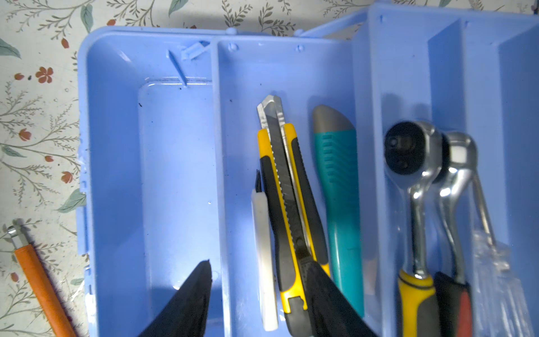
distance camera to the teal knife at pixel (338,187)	13.9 cm
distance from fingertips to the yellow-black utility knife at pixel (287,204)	5.0 cm
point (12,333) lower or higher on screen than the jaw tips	Lower
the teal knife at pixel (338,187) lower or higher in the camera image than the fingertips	Higher
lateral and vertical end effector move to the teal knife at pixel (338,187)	Right by 6.0 cm; up by 1.1 cm
